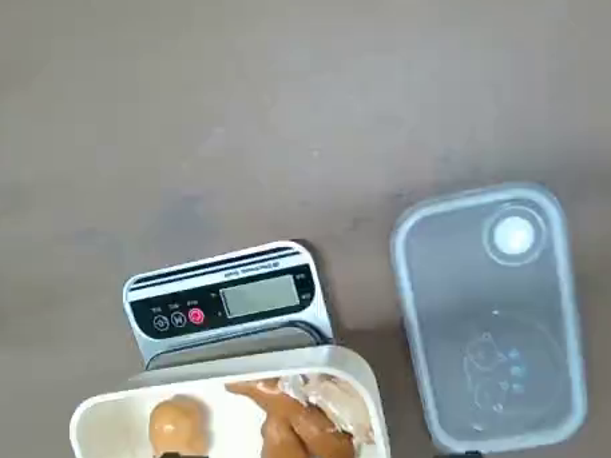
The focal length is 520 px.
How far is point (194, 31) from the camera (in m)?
0.337
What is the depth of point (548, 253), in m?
0.346
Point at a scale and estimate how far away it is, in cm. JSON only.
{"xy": [250, 301], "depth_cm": 36.4}
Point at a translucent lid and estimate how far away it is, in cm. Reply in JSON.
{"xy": [479, 255], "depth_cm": 35.2}
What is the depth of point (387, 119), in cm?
33.7
